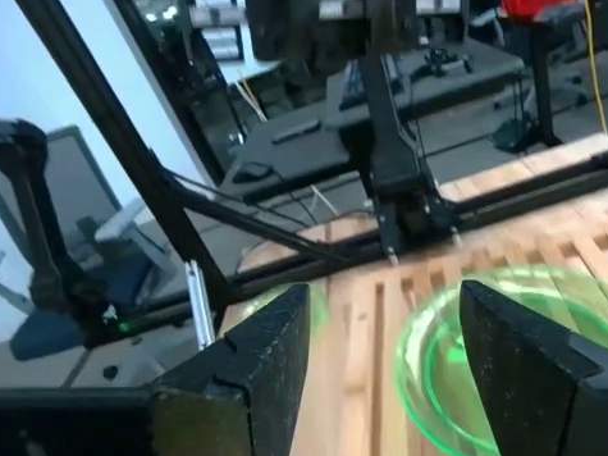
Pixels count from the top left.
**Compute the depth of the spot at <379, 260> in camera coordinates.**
From where the picture was taken, the spot at <379, 260> is about 70 cm away.

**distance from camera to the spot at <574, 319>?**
The camera is separated from the spot at <574, 319> by 26 cm.

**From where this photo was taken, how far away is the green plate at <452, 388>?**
The green plate at <452, 388> sits 26 cm from the camera.

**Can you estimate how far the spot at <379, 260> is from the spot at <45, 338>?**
The vector from the spot at <45, 338> to the spot at <379, 260> has a length of 155 cm.

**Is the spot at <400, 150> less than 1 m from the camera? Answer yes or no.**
Yes

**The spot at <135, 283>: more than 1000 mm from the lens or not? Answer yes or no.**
Yes

